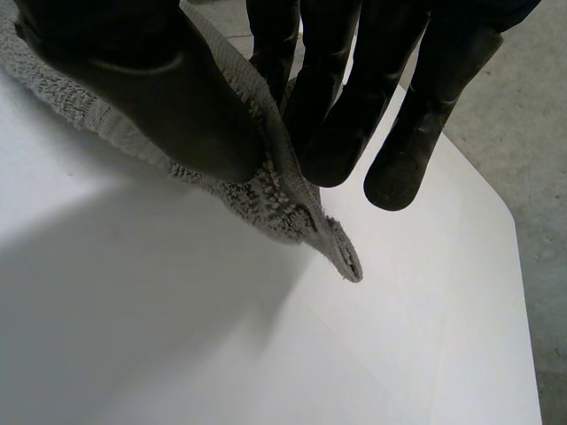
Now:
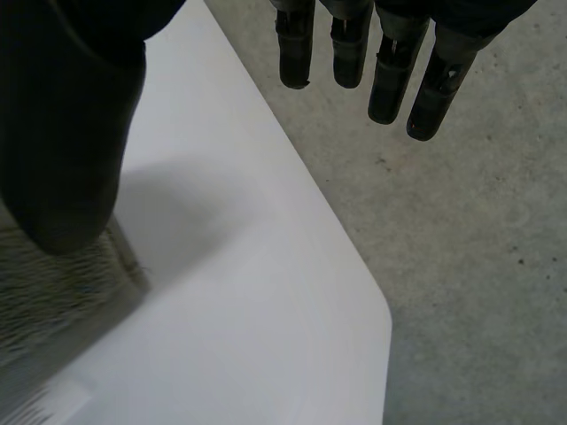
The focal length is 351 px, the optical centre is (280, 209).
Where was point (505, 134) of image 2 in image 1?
out of view
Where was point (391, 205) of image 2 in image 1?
[495, 107]
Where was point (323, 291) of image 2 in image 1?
[447, 181]
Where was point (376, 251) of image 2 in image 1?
[487, 156]
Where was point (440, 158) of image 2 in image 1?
[544, 45]
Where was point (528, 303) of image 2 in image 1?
out of view
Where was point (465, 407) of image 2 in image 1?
out of view
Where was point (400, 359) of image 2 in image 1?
[527, 258]
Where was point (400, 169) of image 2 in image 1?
[501, 69]
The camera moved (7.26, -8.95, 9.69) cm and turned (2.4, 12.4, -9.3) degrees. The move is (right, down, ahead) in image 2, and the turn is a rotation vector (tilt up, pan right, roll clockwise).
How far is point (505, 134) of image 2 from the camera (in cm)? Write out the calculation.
Match in image 1: out of view, so can't triangulate
Depth by eye ≈ 46.8 cm
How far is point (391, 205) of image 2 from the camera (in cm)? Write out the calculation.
Match in image 1: (495, 107)
Lens distortion: small
Corrected for the turn = (495, 107) rotated by (-2.4, -12.4, 9.3) degrees = (411, 158)
Parallax in y = 158 − 205 = -47 px
Pixels from centre = 158 − 209 = -51 px
Depth = (focal length × move down − pixels from centre × move ahead) ÷ parallax = (351 × (-8.95) − (-51) × 9.69) ÷ (-47) = (-3141.45 − (-494.19)) ÷ (-47) = -2647.26 ÷ (-47) = 56.3 cm
